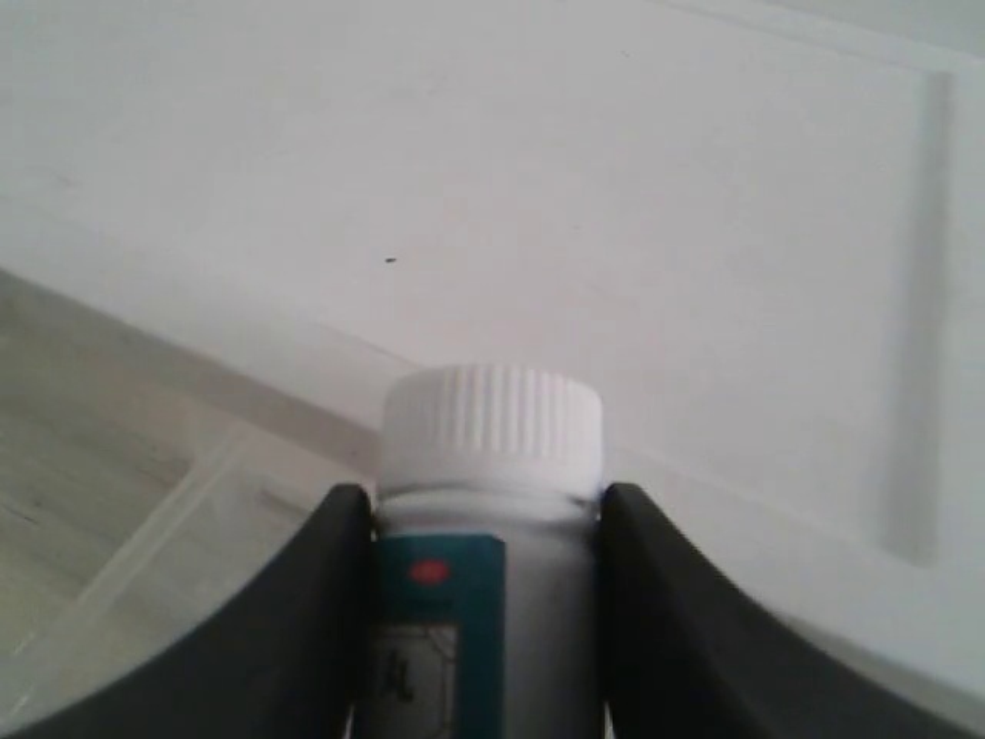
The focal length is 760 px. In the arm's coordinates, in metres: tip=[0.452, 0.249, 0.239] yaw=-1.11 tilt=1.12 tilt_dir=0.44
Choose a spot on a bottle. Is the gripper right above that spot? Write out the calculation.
Bottle: at (490, 570)
Spot straight below the gripper: (486, 538)
Offset right in the image ≈ -0.001 m
Offset up in the image ≈ -0.015 m
Image right, in the arm's axes = (cos(yaw), sin(yaw)) = (cos(-1.11), sin(-1.11)) = (0.445, -0.896)
Image up, in the arm's axes = (-sin(yaw), cos(yaw)) = (0.896, 0.445)
Move = offset right × image right + offset up × image up = -0.001 × (0.445, -0.896) + (-0.015) × (0.896, 0.445) = (-0.014, -0.006) m
Target = tip + move = (0.452, 0.249) + (-0.014, -0.006) = (0.438, 0.243) m
Distance to move = √((-0.014)² + (-0.006)²) = 0.015 m
Lined up (within 0.02 m)? 0.015 < 0.02, so yes
